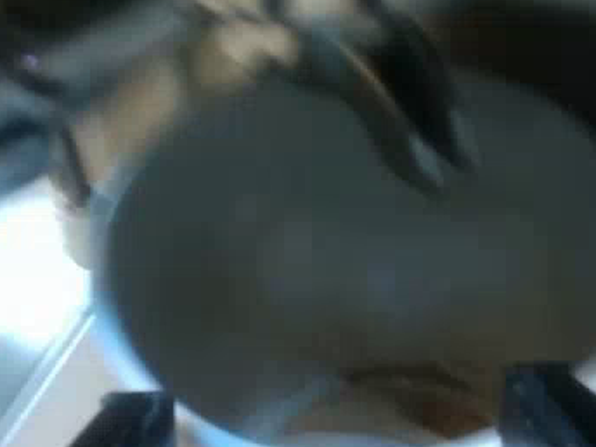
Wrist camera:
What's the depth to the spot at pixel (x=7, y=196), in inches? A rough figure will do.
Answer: 4in.
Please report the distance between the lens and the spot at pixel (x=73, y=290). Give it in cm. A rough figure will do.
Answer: 28cm.
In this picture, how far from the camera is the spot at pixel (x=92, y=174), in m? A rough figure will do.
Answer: 0.23m.
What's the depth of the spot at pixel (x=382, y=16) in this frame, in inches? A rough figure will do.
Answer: 5in.
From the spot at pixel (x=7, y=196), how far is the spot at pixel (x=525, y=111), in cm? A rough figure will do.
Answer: 8cm.
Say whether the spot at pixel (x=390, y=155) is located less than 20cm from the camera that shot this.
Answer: Yes.
